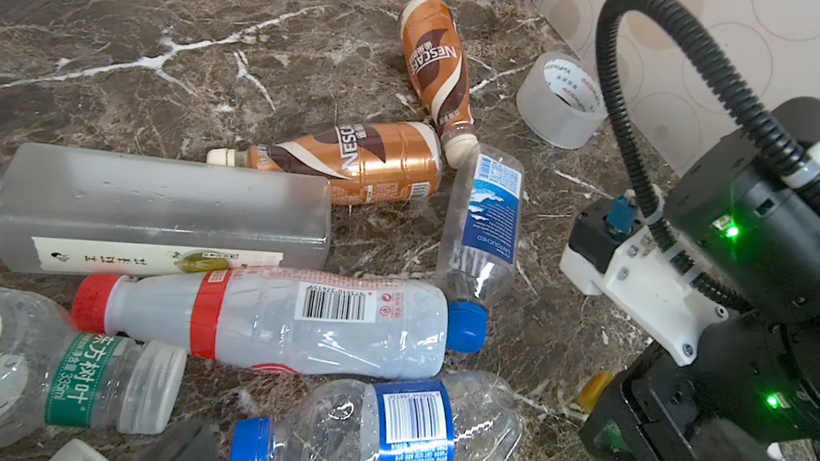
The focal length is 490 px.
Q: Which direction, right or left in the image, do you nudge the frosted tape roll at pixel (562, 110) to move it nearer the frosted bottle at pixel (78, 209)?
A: left
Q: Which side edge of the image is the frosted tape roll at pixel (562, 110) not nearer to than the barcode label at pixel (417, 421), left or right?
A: left
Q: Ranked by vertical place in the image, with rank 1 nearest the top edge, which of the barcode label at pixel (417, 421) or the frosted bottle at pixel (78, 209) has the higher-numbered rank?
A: the barcode label
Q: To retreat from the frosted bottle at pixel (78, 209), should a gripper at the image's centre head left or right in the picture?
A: right
